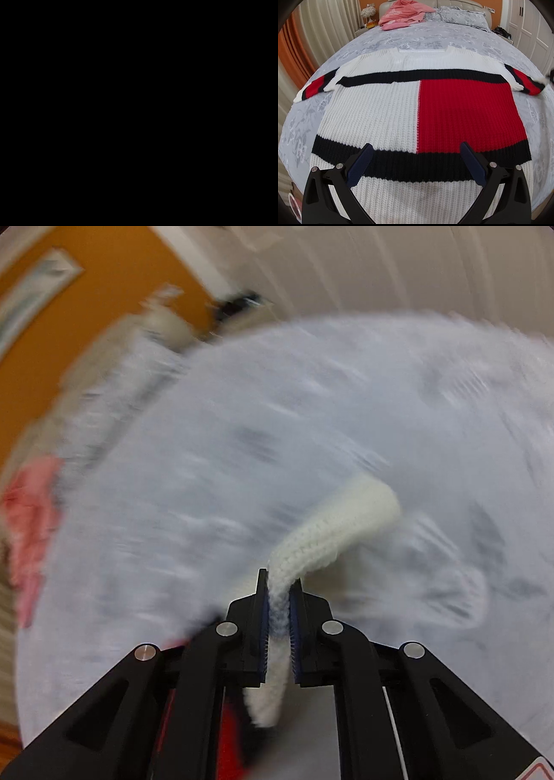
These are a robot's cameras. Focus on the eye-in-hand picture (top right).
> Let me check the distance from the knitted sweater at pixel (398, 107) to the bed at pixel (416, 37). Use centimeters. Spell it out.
Forty-six centimetres
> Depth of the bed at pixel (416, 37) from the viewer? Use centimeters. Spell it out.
Forty-five centimetres
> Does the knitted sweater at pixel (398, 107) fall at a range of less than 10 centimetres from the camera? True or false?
False
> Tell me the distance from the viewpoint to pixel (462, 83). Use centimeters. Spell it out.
Twenty-one centimetres
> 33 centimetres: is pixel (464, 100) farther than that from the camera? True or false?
False
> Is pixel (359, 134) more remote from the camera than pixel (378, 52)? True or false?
False
